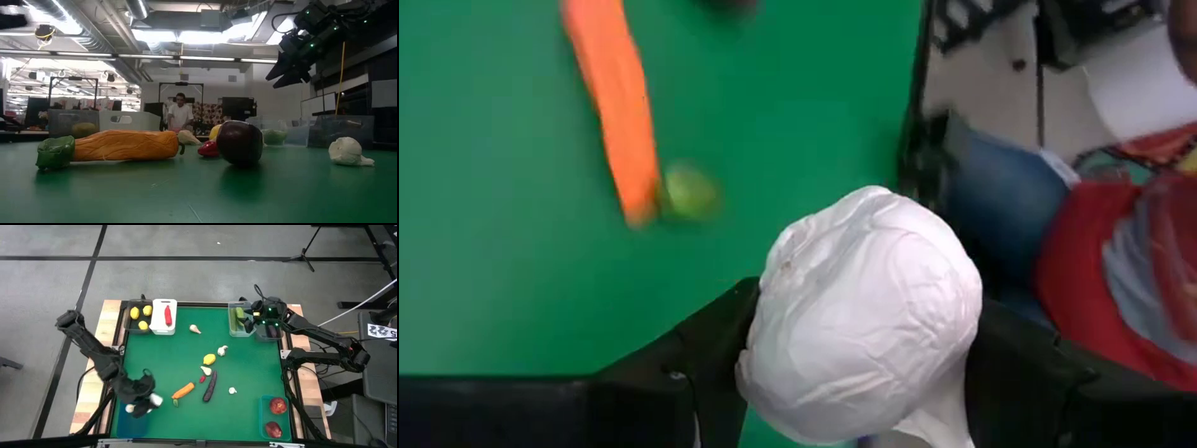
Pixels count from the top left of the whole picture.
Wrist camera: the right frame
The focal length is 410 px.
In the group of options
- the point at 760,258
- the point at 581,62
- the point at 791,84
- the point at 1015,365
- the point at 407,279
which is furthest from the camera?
the point at 791,84

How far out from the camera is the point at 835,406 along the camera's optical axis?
3.00 inches

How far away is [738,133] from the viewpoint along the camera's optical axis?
0.283m

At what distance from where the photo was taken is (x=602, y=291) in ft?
0.715

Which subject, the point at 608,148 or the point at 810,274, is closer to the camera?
the point at 810,274

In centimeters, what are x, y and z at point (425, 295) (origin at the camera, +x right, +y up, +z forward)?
(-16.2, -3.1, 17.9)

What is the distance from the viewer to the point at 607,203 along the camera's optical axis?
228 mm

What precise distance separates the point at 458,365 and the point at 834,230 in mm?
191

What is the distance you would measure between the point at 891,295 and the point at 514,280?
0.197m

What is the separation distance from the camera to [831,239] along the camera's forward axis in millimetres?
91

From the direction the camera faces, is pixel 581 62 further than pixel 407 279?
Yes

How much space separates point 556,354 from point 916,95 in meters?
0.368

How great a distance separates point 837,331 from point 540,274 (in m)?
0.187

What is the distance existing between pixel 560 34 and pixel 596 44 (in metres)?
0.041

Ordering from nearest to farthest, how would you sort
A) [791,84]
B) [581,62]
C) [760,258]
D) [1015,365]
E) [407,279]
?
[1015,365] < [407,279] < [581,62] < [760,258] < [791,84]

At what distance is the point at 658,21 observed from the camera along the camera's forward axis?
265 mm

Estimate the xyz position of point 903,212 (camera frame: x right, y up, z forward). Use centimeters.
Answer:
(2.3, 0.2, 8.7)

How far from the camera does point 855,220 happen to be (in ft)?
0.297

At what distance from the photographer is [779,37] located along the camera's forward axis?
0.320 metres

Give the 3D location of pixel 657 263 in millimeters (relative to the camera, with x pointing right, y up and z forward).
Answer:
(-81, -23, 237)

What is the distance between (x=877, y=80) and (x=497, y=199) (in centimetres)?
30.7

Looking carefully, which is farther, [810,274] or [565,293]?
[565,293]

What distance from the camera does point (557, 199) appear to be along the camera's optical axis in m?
0.214
